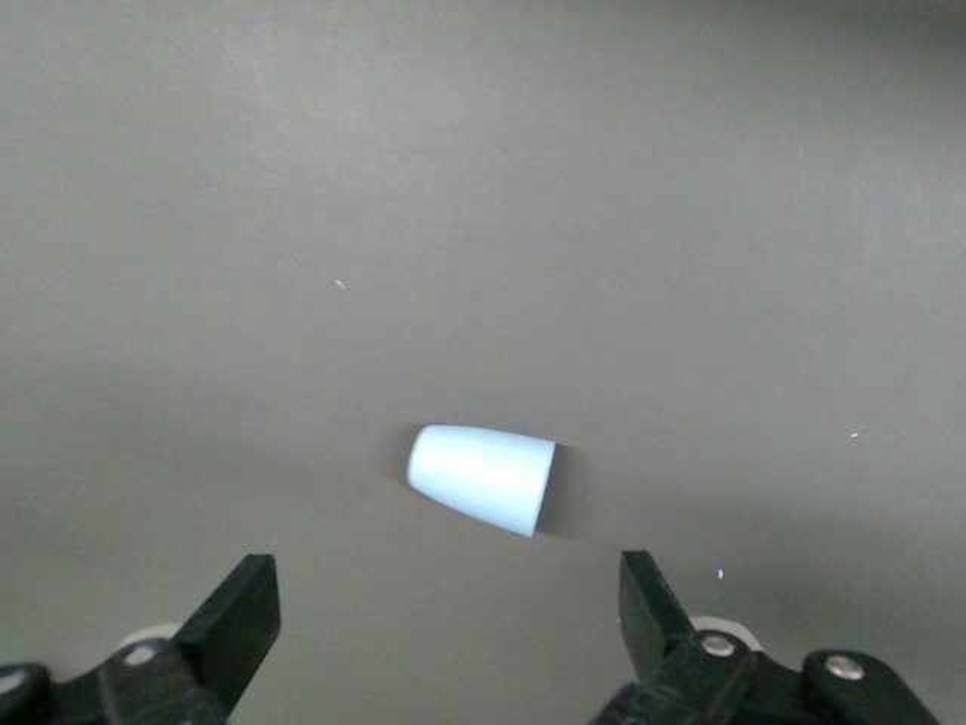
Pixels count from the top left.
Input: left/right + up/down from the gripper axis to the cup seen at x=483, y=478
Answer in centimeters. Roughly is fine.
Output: right by 1 / down by 4
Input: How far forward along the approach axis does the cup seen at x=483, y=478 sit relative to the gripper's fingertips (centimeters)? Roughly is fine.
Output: 28
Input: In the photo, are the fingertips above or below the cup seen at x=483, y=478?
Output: below
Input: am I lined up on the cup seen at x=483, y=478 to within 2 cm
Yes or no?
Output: no
